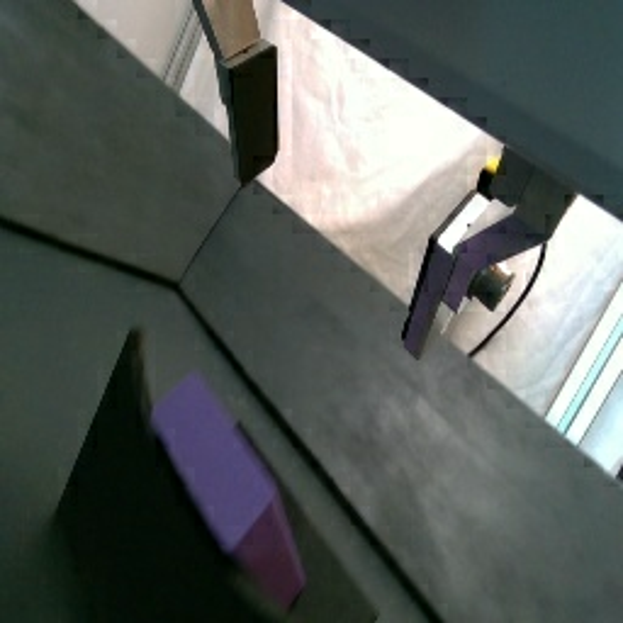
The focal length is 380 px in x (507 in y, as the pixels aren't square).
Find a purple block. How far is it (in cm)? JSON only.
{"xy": [229, 487], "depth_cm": 12.6}
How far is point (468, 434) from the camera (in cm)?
37.4
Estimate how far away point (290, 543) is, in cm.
15.9
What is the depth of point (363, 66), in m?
0.666
